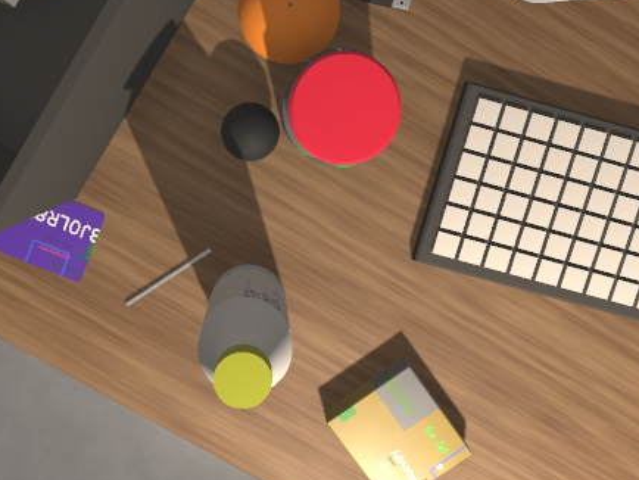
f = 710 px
The z-distance from the camera to the point at x=68, y=97 is 32.4 cm.
The keyboard at x=589, y=214 is at a depth of 51.3 cm.
From the keyboard at x=589, y=214 to the point at x=379, y=0 it is 20.9 cm.
